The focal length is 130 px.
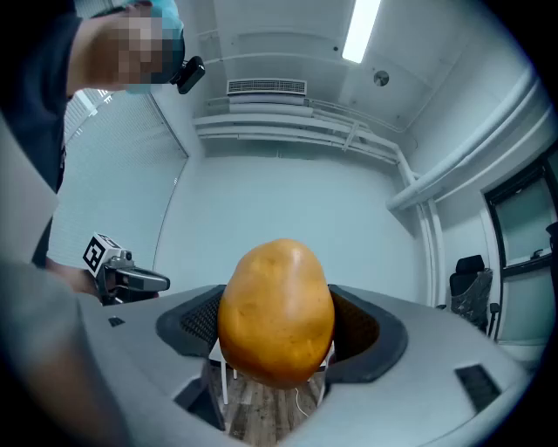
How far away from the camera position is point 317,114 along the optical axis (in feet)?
4.491

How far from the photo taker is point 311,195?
5.331 feet

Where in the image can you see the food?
(276,310)

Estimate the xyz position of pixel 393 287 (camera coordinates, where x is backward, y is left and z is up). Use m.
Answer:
(-1.255, -1.474, -0.853)

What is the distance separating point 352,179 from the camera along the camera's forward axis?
5.768ft

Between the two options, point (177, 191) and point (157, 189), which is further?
point (177, 191)

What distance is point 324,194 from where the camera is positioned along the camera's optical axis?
163.9cm

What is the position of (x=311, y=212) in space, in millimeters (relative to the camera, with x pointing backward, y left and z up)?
(-1543, -398, 101)

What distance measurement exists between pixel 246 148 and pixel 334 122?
4.287 ft

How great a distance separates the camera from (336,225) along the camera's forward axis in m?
1.504

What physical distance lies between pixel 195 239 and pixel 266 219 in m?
0.853

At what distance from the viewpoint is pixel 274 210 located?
152.7cm

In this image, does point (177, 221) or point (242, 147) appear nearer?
point (177, 221)

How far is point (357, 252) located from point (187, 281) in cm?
195.8

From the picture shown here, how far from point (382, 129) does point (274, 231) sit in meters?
2.369

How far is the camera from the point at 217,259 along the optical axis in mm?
1301

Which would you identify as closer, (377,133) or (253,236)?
(253,236)

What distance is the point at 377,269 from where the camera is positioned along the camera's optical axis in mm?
1338
